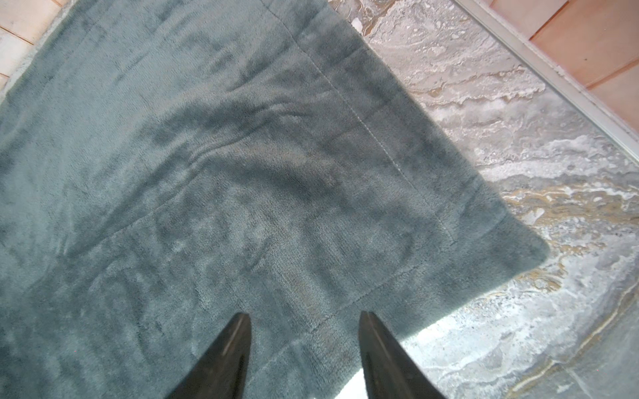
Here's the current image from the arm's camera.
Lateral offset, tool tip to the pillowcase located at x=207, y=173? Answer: Just about 10.9 cm to the left.
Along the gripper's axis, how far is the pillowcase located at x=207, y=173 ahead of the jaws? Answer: It's 15.5 cm.
